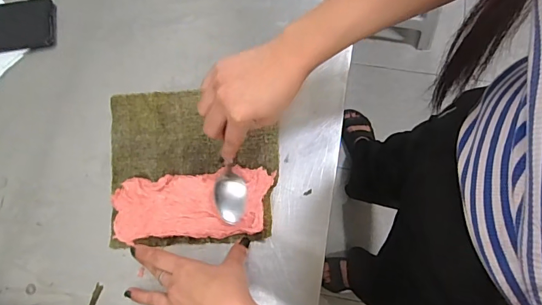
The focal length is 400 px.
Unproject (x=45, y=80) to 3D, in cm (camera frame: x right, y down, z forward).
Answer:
(-30.3, -9.7, 53.9)

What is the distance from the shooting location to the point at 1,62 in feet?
1.789

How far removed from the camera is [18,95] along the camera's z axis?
1.752ft

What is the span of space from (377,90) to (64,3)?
1.033 m

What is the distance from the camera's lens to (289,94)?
1.210ft

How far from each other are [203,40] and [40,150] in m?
0.252

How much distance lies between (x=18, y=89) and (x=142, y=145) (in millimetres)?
200

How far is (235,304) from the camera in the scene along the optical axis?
33.0cm

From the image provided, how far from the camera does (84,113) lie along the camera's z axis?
0.519 meters

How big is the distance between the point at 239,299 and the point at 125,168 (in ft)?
0.762

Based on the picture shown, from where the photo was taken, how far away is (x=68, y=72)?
21.22 inches

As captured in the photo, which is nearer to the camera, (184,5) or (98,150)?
(98,150)

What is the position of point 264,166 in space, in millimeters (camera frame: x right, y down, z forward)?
(-7, 17, 478)

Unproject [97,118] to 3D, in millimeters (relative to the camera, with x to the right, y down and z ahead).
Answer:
(-222, -43, 513)

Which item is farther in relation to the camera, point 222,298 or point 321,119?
point 321,119

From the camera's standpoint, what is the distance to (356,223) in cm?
123.2

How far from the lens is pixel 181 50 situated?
1.776ft

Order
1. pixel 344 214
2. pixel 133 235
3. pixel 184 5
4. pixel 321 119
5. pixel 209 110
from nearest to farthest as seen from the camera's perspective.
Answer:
pixel 209 110 → pixel 133 235 → pixel 321 119 → pixel 184 5 → pixel 344 214

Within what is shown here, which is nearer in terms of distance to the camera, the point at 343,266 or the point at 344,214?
the point at 343,266

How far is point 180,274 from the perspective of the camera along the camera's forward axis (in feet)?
1.257

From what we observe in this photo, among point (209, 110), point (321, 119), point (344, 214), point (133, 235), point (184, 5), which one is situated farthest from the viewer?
point (344, 214)

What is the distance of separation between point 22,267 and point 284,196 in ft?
1.011

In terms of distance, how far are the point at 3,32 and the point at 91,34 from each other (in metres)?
0.120
